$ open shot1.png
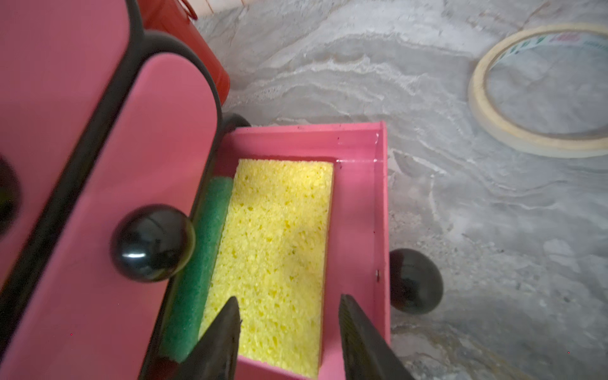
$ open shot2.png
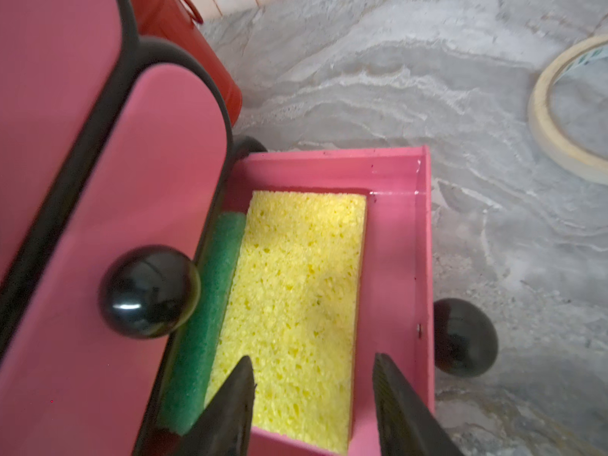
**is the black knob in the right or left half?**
left

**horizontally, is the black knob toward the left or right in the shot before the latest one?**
left

